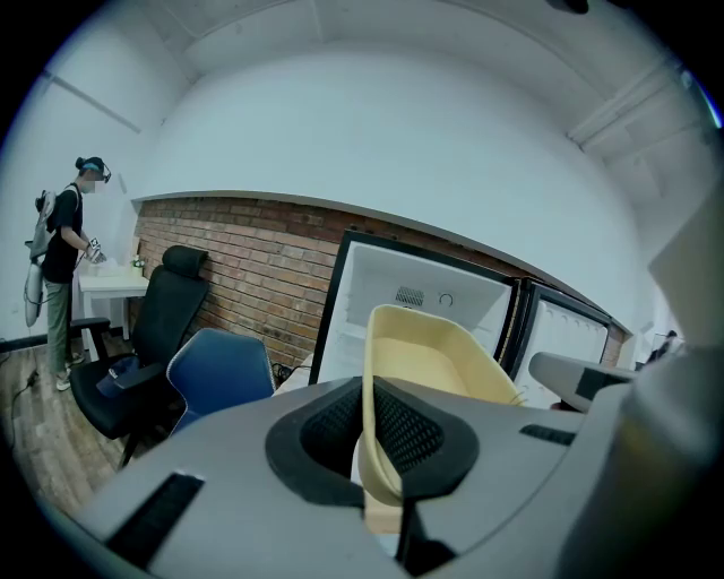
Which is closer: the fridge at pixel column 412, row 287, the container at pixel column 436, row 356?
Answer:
container
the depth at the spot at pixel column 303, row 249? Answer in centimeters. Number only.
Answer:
80.8
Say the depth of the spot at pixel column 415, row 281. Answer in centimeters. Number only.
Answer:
56.1
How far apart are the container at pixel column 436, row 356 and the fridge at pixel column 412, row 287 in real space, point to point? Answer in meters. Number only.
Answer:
0.401
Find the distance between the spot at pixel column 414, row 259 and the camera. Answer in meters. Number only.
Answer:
0.346
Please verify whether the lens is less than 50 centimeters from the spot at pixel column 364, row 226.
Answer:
no
